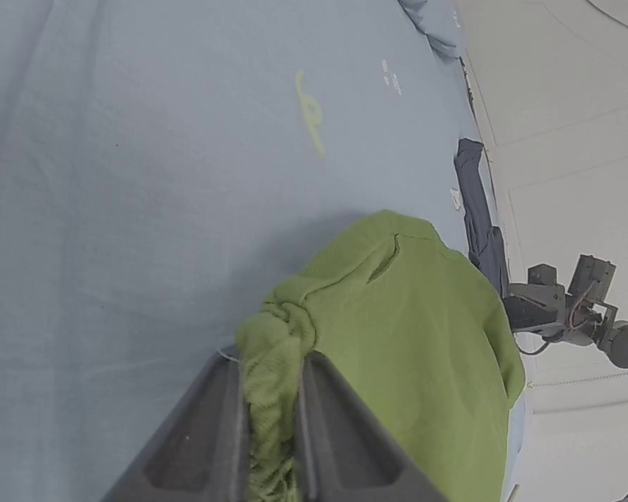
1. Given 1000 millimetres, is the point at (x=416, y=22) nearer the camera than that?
Yes.
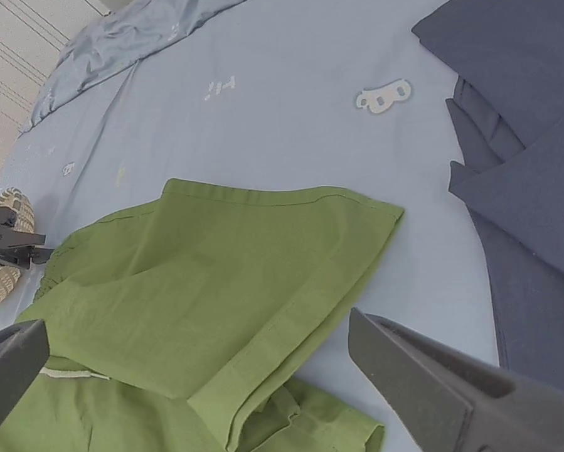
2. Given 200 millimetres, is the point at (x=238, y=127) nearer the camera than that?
No.
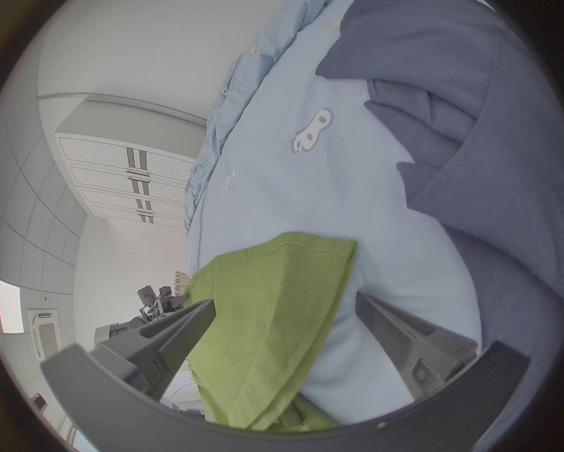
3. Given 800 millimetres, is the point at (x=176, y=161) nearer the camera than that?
No.
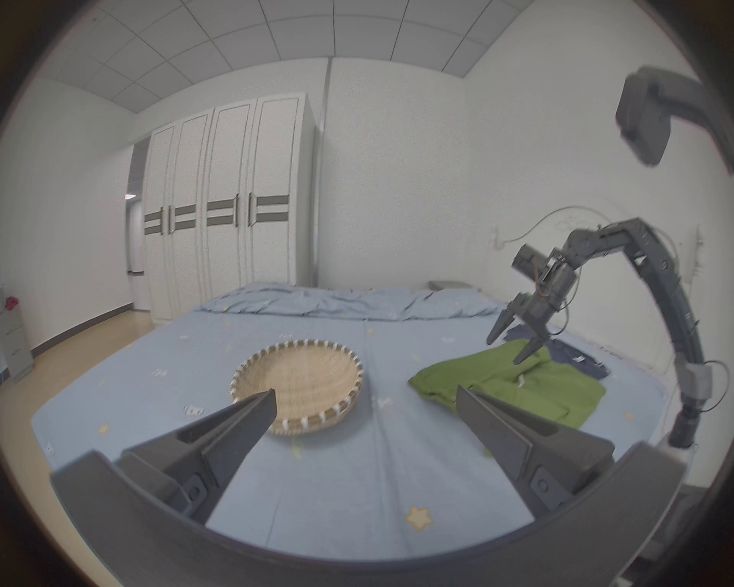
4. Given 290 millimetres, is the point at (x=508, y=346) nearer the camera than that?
No.
